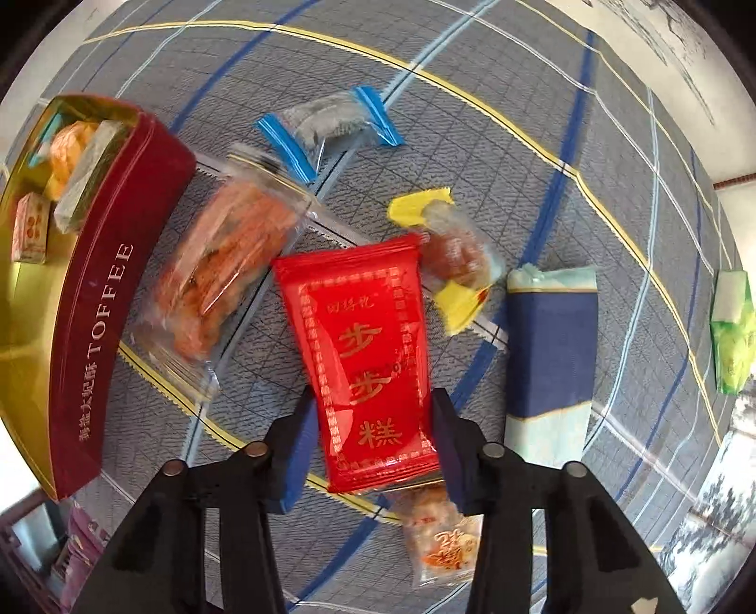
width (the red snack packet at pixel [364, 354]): 5 cm.
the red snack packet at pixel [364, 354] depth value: 11 cm.
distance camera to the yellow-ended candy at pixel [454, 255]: 12 cm.
